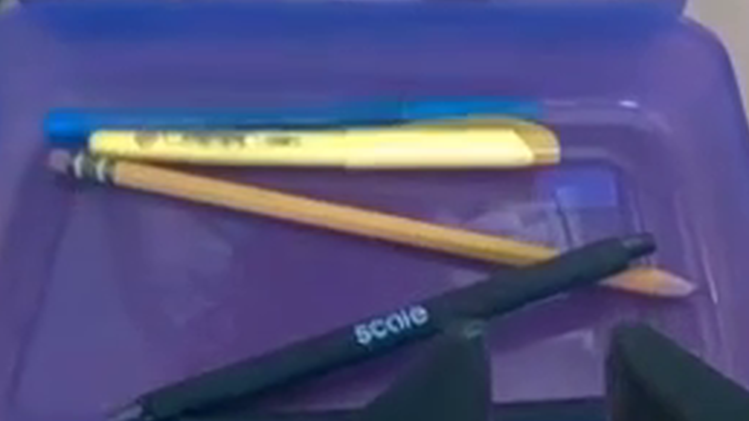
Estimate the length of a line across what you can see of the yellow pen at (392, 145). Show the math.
True size ≈ 13.6 cm
Opposite edges: (94, 152), (558, 142)
Size in pixels = √((558 - 94)² + (152 - 142)²) = 464 px
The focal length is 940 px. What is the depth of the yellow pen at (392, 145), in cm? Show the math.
Depth = focal length · true size / size in pixels = 940 · 13.6 / 464 = 27.6 cm
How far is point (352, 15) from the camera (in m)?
0.282
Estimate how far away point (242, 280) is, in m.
0.253
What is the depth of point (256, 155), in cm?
27.5
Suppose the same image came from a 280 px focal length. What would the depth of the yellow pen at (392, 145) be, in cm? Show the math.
Depth = focal length · true size / size in pixels = 280 · 13.6 / 464 = 8.2 cm
